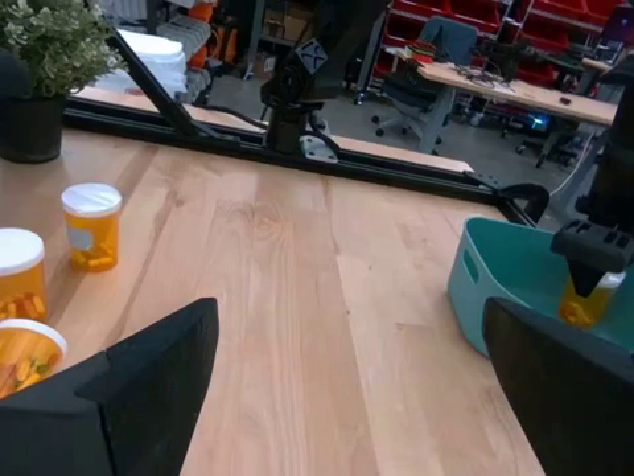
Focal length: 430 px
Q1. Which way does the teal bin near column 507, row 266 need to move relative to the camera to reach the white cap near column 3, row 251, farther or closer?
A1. Closer

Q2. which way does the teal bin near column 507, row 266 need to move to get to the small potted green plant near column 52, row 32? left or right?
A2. Left

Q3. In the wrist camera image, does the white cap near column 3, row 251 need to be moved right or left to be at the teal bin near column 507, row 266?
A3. Right

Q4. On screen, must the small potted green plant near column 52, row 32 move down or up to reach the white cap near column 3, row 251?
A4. Down

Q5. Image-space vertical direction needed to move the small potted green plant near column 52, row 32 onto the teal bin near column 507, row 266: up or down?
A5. Down

